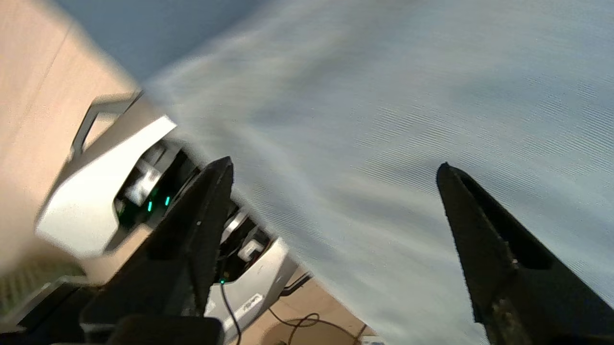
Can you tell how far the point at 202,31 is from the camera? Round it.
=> 0.17 meters
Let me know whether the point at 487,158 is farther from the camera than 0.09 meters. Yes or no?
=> yes
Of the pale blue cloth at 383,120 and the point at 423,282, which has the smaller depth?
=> the pale blue cloth at 383,120
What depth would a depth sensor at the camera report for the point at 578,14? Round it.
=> 0.15 meters
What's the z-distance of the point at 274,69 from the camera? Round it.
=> 0.18 meters
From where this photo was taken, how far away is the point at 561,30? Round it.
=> 0.15 meters
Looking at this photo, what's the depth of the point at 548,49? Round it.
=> 0.16 meters
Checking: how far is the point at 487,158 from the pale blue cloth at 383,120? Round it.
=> 0.07 meters
